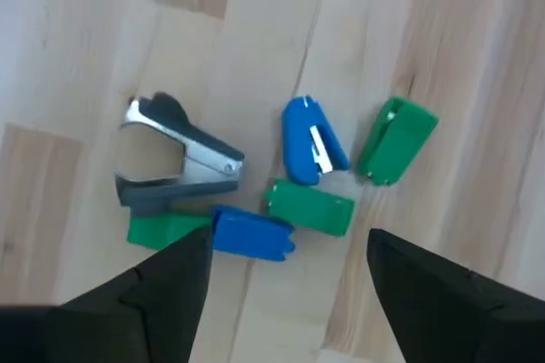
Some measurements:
Give me the side offset to the blue mini stapler seen at (314, 156), measured from the fingertips. Compared with the fingertips, the blue mini stapler seen at (314, 156) sits off to the side by 1.4 cm to the right.
Tell me whether the hand should shift up or down, as the wrist camera sees it, to point at the blue mini stapler seen at (314, 156). For the fingers to point right at the blue mini stapler seen at (314, 156), the wrist-cam view says move up.
What depth does the camera see the blue mini stapler seen at (314, 156) at? The blue mini stapler seen at (314, 156) has a depth from the camera of 15.0 cm.
